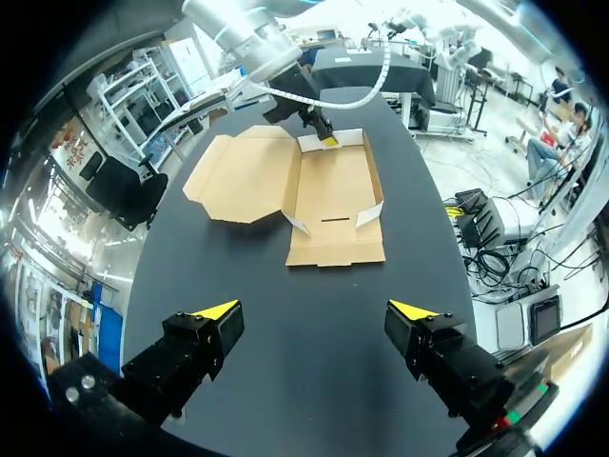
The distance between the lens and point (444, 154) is 1.33 meters.
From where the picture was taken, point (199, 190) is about 0.29 meters away.
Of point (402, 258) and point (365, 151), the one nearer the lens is point (402, 258).
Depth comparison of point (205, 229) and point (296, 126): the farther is point (296, 126).
